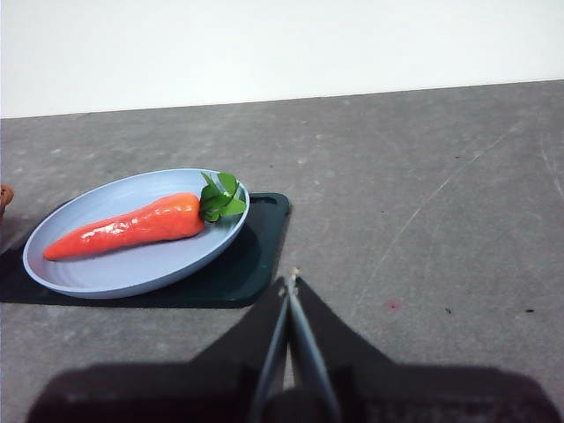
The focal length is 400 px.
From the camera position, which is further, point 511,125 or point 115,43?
point 115,43

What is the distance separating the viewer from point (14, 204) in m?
0.497

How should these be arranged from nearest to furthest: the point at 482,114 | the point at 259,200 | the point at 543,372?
the point at 543,372
the point at 259,200
the point at 482,114

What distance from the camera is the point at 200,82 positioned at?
0.758m

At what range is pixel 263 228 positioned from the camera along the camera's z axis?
38.1 centimetres

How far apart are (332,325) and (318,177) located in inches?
15.05

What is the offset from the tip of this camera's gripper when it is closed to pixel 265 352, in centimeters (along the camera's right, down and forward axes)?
(-0.6, 0.0, -4.0)

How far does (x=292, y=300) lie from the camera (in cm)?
11.1

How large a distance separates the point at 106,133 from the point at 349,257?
0.544m

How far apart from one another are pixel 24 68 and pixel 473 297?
897 mm

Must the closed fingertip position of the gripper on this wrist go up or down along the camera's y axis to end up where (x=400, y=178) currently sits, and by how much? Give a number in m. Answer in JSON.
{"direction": "up", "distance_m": 0.065}

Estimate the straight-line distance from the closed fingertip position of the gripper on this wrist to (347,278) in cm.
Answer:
20.1

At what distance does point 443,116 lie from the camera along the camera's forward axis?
1.924 feet

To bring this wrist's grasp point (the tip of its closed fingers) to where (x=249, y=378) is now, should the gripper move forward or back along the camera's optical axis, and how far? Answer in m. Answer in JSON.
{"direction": "back", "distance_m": 0.056}

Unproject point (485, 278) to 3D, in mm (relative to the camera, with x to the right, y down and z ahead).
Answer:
(147, 51, 300)

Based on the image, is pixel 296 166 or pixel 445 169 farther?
pixel 296 166

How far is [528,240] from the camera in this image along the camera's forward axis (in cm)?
33.0

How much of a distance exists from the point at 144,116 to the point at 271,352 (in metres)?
0.750

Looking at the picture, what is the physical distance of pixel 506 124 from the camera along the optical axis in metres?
0.534

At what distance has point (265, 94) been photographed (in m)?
0.754

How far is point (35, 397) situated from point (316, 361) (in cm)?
25.5

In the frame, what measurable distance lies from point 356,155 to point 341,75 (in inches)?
10.63

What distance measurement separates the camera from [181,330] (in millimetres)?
290

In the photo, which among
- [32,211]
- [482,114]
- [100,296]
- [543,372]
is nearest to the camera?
[543,372]

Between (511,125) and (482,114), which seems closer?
(511,125)

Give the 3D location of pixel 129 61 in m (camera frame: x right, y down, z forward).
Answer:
(-0.300, -0.282, 0.754)

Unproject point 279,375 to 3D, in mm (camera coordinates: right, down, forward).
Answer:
(-2, 45, 107)
